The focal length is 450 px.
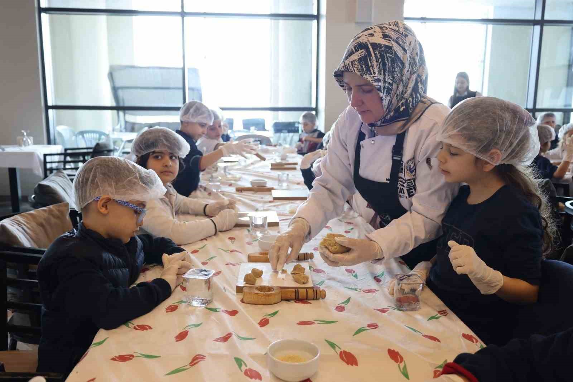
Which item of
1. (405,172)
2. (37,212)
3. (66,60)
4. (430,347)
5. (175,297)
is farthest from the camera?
(66,60)

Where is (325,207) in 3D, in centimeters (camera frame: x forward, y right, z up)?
(173, 15, -6)

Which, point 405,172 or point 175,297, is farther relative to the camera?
point 405,172

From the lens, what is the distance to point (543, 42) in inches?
295

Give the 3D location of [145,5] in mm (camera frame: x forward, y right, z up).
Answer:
(6758, -2141, 2806)

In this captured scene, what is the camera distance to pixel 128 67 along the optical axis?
273 inches

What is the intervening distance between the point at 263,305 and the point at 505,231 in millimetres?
713

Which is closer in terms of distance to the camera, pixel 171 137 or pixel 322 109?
pixel 171 137

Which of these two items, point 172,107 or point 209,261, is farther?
point 172,107

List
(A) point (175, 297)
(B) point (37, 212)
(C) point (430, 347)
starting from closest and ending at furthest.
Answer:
1. (C) point (430, 347)
2. (A) point (175, 297)
3. (B) point (37, 212)

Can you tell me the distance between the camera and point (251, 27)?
718 centimetres

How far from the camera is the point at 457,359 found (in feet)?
3.09

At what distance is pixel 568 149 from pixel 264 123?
14.9 ft

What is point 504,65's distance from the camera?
25.0 feet

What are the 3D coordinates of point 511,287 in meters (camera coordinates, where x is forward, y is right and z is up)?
(1.21, 0.61, -0.26)

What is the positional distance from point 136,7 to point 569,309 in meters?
7.07

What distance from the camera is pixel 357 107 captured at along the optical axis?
1530 millimetres

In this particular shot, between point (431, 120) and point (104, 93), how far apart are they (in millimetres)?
6475

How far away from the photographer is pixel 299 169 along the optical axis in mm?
3816

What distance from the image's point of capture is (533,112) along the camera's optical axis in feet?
24.7

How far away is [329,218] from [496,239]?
649 millimetres

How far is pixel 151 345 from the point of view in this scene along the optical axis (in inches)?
41.1

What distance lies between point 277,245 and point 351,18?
5.99 metres
